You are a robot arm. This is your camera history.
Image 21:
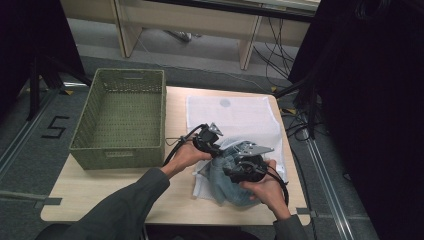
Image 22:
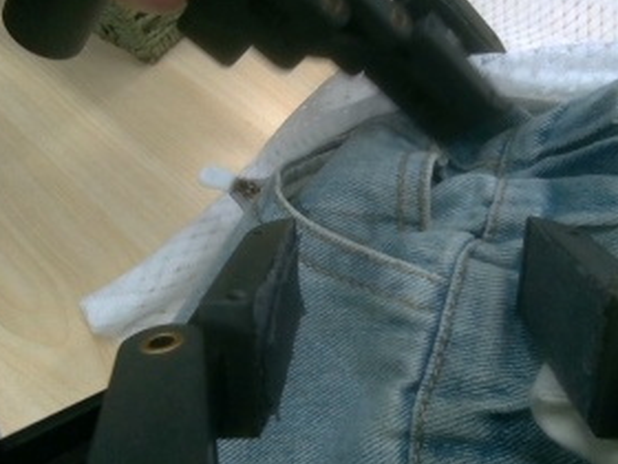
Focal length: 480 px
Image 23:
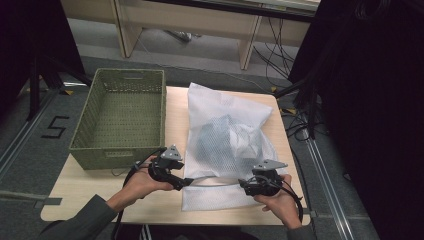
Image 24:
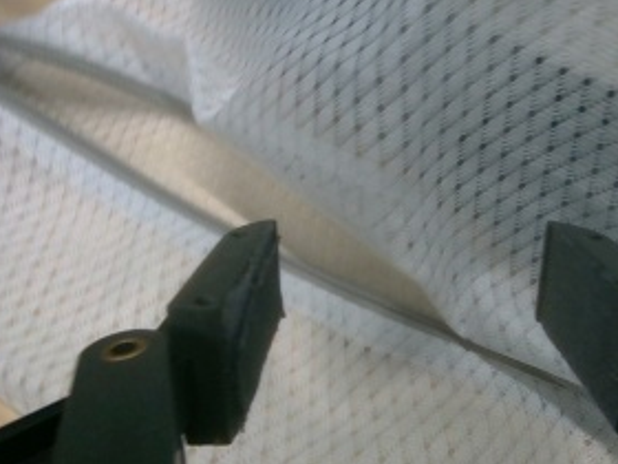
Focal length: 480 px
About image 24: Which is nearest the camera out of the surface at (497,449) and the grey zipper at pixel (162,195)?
The surface at (497,449)
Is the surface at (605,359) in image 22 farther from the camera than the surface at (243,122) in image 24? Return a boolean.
False
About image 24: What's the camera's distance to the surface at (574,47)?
112 millimetres
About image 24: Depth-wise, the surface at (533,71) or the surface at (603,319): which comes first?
The surface at (603,319)
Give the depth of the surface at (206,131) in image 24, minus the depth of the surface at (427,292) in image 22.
69 millimetres
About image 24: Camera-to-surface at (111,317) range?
161 millimetres
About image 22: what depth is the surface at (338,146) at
164 millimetres
